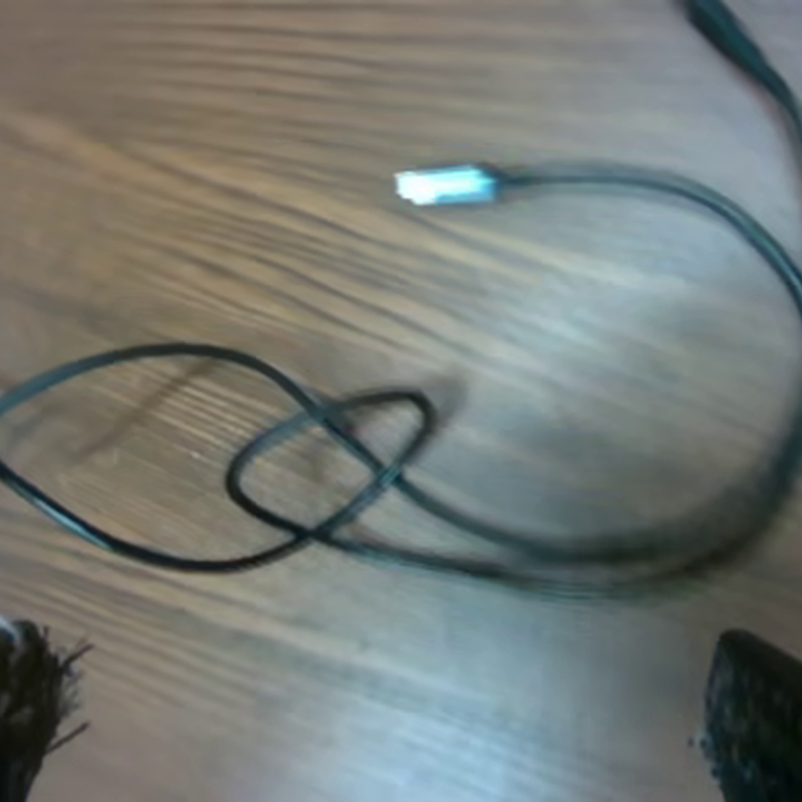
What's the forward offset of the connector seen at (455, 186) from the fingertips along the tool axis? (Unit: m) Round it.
0.18
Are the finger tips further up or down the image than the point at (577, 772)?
up
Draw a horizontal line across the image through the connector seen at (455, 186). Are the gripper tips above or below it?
below
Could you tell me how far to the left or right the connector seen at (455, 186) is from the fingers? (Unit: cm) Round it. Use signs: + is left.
-2
